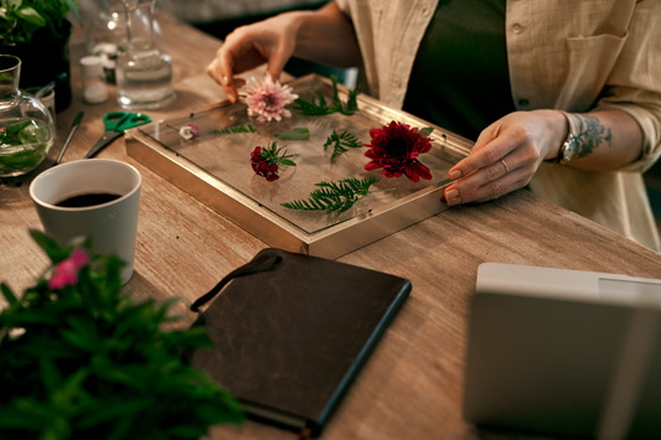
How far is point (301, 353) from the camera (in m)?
0.517
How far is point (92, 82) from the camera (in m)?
1.062
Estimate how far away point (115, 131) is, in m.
0.952
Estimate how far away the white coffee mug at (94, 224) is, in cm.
55.2
